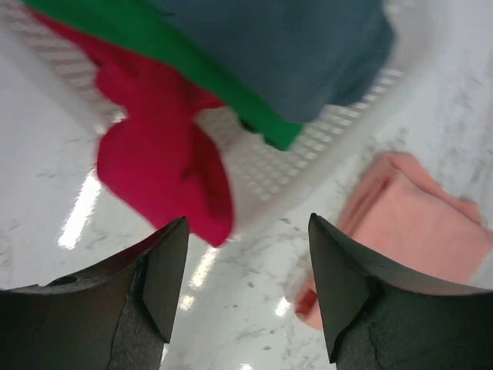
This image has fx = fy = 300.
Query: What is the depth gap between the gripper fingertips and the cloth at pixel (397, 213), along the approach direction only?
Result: 0.128 m in the pointing direction.
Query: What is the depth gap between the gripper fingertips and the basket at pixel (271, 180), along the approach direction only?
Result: 0.117 m in the pointing direction.
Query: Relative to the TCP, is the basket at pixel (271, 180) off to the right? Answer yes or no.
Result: Yes.
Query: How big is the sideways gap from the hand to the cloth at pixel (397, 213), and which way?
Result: Looks like 0.183 m to the right.
